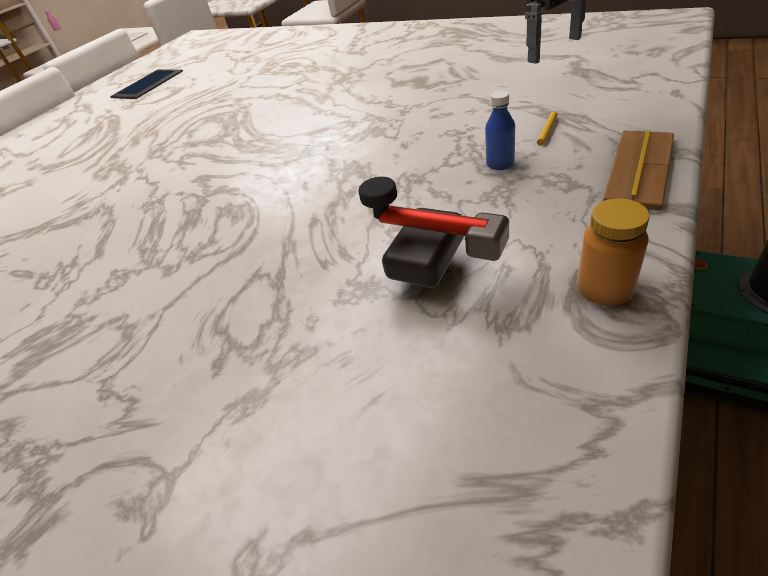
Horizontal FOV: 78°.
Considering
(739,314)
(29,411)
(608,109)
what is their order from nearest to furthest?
1. (29,411)
2. (608,109)
3. (739,314)

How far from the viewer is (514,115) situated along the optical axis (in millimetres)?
1094

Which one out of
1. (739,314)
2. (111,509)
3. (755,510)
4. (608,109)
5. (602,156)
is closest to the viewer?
(111,509)

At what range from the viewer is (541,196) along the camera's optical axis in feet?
2.82

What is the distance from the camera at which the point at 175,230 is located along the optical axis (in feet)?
3.26

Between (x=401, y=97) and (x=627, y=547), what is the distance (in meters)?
1.13

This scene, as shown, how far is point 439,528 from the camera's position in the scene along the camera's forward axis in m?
0.49

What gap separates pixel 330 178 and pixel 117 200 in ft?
1.73

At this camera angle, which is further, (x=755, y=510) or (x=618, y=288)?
(x=755, y=510)

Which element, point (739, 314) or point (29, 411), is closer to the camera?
point (29, 411)

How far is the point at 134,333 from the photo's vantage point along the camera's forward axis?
78.6 cm

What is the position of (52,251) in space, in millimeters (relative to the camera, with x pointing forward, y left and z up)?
(1018, 707, 78)

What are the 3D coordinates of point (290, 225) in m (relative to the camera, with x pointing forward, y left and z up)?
(0.932, 0.183, 0.122)

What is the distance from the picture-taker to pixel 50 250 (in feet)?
3.35

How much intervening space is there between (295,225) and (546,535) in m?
0.68

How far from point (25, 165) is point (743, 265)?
2.09 m

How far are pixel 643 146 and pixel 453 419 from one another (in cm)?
65.3

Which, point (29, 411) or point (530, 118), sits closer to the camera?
point (29, 411)

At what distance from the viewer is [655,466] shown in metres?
0.50

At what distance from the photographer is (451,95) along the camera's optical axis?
1229 millimetres

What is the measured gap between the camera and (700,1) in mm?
2881

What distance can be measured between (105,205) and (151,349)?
556 millimetres

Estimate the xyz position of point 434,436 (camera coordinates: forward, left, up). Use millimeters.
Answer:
(564, -60, -175)
